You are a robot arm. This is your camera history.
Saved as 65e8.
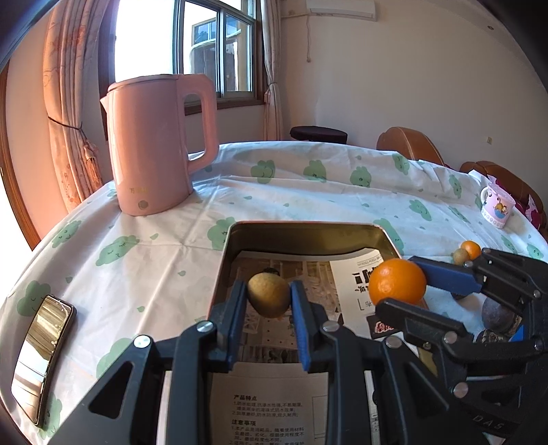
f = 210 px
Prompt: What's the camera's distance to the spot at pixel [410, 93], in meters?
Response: 1.547

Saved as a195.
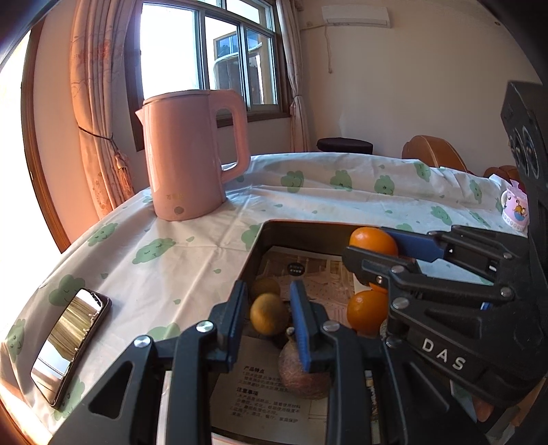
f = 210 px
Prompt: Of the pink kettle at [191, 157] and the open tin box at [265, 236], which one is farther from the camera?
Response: pink kettle

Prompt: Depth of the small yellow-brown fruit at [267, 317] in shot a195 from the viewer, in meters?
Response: 0.121

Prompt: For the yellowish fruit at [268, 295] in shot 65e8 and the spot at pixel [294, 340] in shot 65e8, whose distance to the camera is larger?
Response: spot at pixel [294, 340] in shot 65e8

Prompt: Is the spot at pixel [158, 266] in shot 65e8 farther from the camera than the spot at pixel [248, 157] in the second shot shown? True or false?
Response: False

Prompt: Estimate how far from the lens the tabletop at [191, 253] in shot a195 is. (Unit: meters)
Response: 0.255

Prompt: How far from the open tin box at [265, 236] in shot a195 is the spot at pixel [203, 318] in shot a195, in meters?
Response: 0.104

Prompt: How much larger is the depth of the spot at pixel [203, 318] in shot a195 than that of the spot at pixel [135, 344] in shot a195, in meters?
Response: 0.109

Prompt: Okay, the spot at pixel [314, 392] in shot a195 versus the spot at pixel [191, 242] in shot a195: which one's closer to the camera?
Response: spot at pixel [314, 392] in shot a195

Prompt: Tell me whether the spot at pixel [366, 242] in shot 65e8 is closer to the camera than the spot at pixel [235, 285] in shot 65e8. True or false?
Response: False

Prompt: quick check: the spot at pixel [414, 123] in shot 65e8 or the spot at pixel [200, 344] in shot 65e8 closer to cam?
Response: spot at pixel [200, 344] in shot 65e8

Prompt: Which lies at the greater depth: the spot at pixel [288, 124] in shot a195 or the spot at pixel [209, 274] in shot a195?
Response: spot at pixel [288, 124] in shot a195

